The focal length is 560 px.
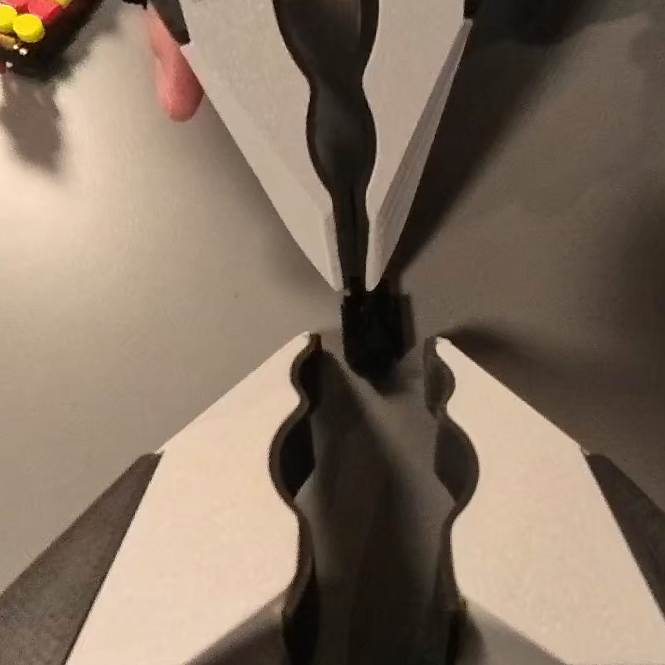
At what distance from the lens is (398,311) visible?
160mm

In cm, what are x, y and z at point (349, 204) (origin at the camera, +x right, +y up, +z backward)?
(0.6, 3.6, -17.1)

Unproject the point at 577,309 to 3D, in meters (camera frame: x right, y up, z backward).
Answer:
(0.073, 0.006, -0.161)

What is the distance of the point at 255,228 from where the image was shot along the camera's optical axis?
17.1 centimetres

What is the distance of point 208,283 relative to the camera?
0.539ft

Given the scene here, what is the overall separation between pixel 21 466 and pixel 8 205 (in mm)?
76

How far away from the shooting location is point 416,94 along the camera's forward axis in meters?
0.13

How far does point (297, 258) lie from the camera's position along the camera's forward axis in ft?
0.55

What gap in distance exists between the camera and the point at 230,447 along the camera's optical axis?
96 millimetres

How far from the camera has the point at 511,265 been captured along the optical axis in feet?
0.55

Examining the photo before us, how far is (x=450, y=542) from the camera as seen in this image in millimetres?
75

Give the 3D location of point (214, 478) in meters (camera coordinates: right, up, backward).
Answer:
(-0.018, -0.024, -0.089)

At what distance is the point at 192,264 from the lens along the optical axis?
0.17m
